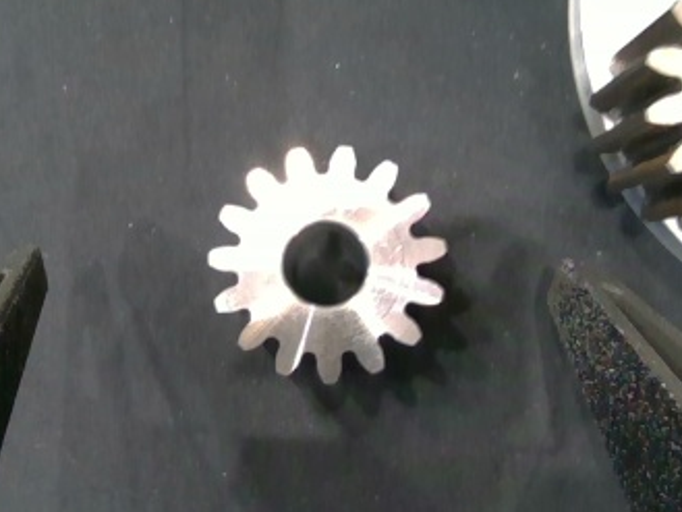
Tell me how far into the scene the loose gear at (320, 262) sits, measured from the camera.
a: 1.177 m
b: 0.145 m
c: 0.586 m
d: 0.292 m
b: 0.145 m

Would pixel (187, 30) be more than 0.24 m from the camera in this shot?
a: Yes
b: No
b: No

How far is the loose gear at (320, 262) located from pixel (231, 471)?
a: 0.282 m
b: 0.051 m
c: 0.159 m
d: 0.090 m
b: 0.051 m

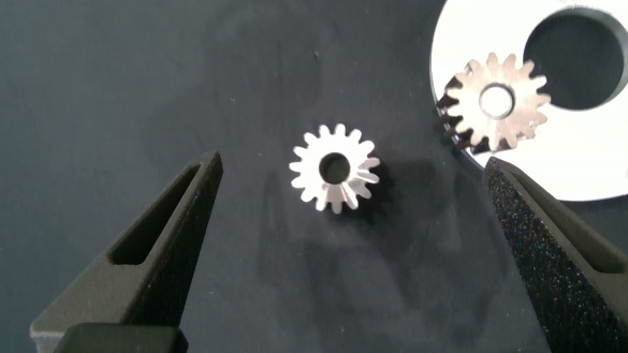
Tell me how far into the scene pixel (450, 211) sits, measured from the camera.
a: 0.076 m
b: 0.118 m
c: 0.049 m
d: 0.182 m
d: 0.182 m

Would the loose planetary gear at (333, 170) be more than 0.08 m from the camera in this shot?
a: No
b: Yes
b: Yes

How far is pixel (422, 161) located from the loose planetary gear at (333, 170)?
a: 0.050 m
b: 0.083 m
a: 0.050 m

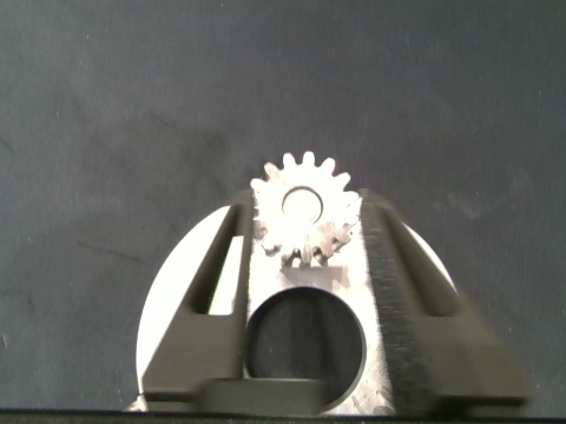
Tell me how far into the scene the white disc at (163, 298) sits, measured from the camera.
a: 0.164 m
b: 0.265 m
a: 0.164 m

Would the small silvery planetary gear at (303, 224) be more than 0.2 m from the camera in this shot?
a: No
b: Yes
a: No

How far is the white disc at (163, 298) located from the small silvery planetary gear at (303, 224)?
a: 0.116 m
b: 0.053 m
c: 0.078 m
c: 0.078 m

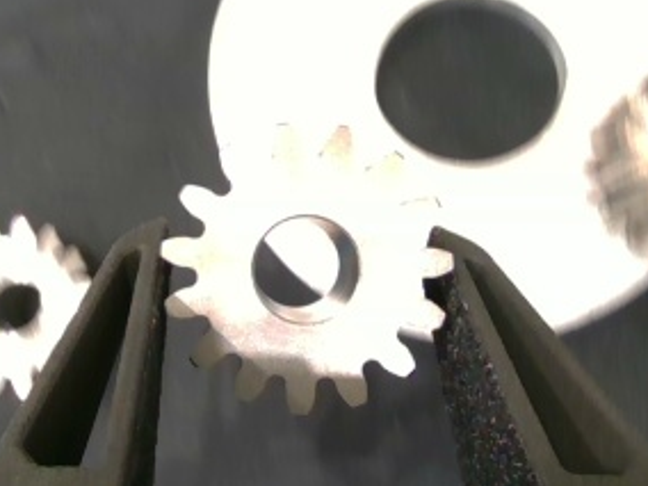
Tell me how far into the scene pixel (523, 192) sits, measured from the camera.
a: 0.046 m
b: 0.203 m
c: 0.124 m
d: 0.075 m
b: 0.203 m

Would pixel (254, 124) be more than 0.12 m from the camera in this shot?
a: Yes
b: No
a: Yes

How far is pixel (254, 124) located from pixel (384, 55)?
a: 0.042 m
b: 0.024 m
a: 0.042 m

